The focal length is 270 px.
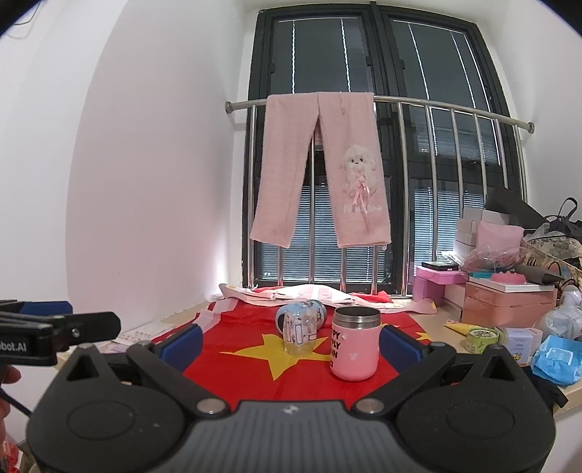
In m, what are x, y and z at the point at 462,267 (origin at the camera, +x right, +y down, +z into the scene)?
(0.525, 0.018, 0.723)

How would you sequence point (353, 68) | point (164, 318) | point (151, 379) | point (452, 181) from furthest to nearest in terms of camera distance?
point (353, 68)
point (452, 181)
point (164, 318)
point (151, 379)

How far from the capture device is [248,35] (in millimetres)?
1193

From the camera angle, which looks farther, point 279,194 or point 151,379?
point 279,194

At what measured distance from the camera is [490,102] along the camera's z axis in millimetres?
1021

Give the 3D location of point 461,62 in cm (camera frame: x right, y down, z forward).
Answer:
(100.1, -119.3, 103.5)

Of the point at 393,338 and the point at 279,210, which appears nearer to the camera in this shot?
the point at 393,338

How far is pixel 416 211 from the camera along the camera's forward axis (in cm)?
109.0

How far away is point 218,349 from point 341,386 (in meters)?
0.279

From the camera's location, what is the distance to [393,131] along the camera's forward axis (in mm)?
1079

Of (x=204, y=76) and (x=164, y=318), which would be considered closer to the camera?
(x=164, y=318)

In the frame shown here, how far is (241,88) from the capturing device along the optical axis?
4.022 ft

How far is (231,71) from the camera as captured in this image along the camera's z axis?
1111mm

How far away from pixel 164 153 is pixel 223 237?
555 mm

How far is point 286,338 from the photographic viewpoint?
1.759ft

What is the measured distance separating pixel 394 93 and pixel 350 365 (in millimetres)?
1299

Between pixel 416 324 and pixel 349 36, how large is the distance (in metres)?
1.550

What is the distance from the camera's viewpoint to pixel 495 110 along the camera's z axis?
101.2cm

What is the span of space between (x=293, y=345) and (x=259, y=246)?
77.5 centimetres

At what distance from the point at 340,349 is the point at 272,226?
0.711m

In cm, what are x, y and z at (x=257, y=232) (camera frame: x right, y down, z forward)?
(-14.5, -11.8, 108.2)

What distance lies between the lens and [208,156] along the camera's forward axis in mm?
1006

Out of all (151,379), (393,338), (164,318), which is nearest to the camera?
(151,379)
